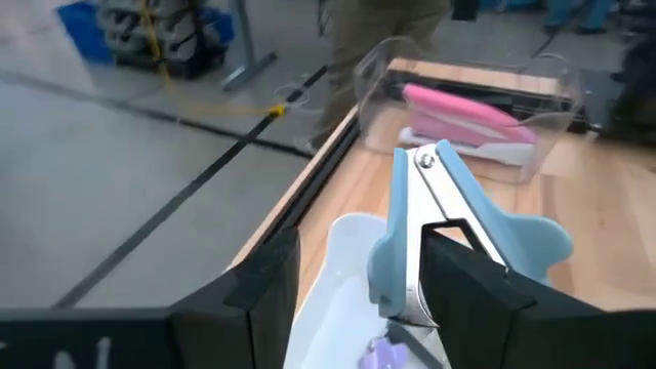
### Depth ordering question: the point at 318,69 in front of the point at 587,190 relative to the camera? (Y/N)
N

### Determine whether the point at 295,339 is positioned farther from the camera than the point at 178,66. (Y/N)
N

### Please compare the point at 36,84 and the point at 250,170 and say which is nearer to the camera. Use a full sentence.
Between the point at 36,84 and the point at 250,170, the one more in the foreground is the point at 250,170.

### Based on this photo, what's the distance between the point at 178,66 and the point at 587,190? Use a full sentence.
From the point at 178,66 to the point at 587,190 it is 3.02 m.

### Along the viewing direction, how far away is the point at 209,89? Use a full sentence.
From the viewpoint of this photo, the point at 209,89 is 2.59 m away.

### Straight-line distance, the point at 295,339 to the point at 209,89? Use a full sentence.
The distance of the point at 295,339 from the point at 209,89 is about 2.67 m.

